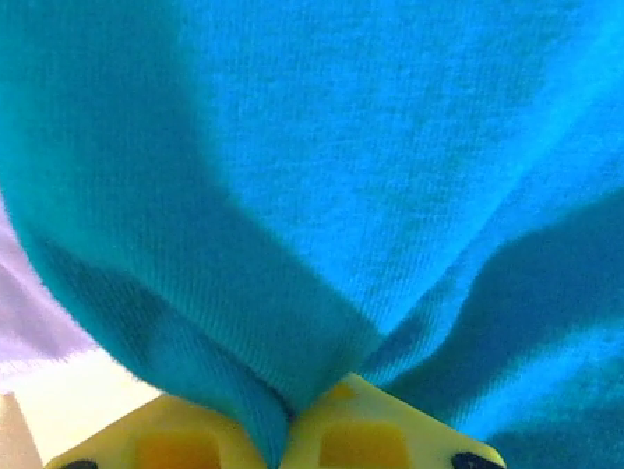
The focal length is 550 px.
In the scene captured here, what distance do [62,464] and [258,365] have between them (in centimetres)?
2.5

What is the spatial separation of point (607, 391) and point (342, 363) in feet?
0.223

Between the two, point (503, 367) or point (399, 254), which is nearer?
point (399, 254)

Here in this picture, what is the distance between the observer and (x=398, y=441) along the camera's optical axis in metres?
0.072

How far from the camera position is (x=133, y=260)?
6.5 centimetres

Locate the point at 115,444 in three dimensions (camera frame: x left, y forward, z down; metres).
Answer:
(0.024, 0.067, 0.026)

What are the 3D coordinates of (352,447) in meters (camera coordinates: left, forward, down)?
(-0.005, 0.075, 0.028)

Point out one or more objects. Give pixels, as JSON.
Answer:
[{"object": "teal cloth", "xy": [379, 70]}]

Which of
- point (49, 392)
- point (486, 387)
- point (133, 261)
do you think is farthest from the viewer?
point (49, 392)

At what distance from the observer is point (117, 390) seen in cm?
32.1

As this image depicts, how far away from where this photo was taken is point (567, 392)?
11.6 cm

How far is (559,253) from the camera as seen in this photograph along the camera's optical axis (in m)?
0.111

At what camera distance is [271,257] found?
7.3 cm

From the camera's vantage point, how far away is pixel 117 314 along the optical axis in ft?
0.224

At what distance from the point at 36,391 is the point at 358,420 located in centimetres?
38.1

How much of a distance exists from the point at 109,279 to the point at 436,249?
45 millimetres

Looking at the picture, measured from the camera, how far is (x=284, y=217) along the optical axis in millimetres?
73

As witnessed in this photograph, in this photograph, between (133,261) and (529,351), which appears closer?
(133,261)
